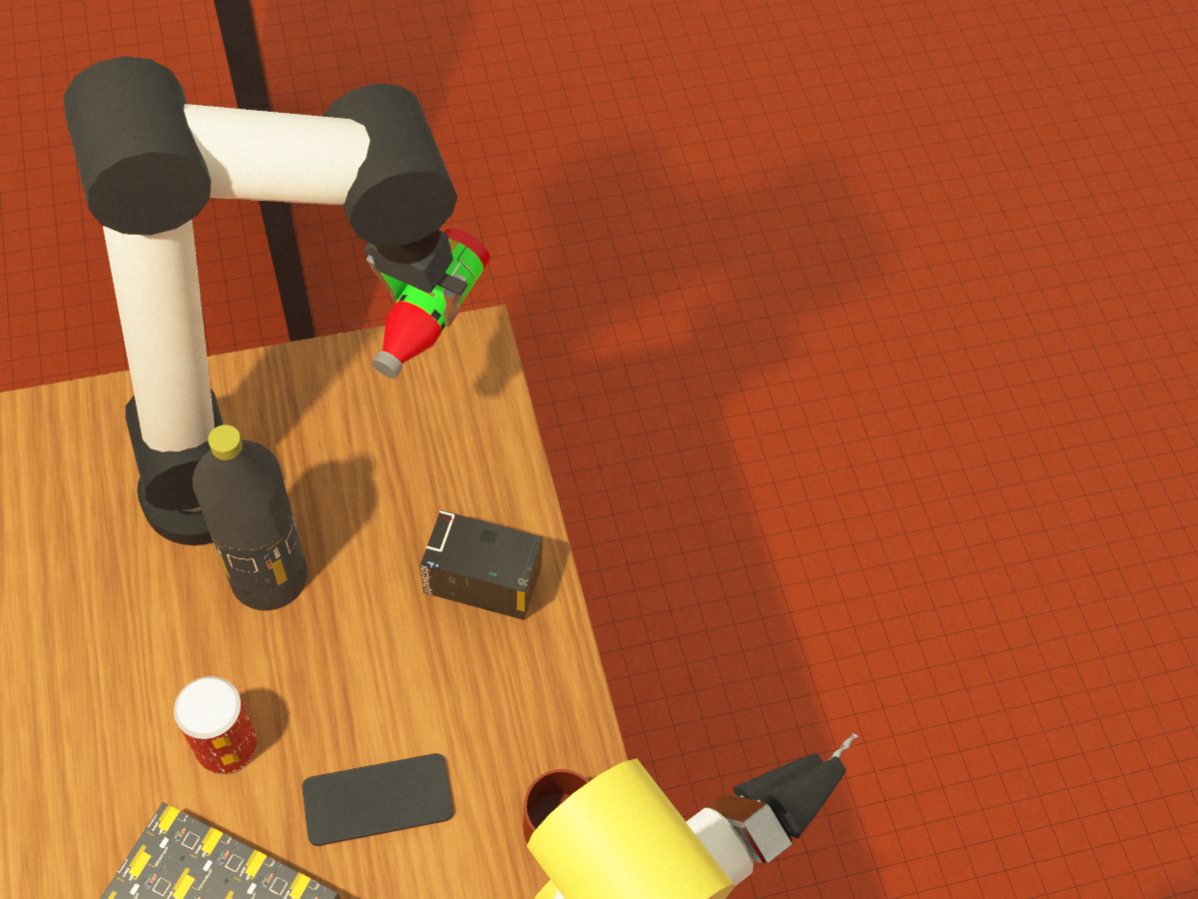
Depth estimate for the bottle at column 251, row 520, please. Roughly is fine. 5ft.
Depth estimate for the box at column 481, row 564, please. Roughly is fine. 5ft.
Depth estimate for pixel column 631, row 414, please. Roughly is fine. 9ft.
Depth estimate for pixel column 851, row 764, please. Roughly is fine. 8ft.
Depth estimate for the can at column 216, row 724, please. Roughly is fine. 5ft.
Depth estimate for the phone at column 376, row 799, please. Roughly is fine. 5ft.
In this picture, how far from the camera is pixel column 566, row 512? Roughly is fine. 9ft.
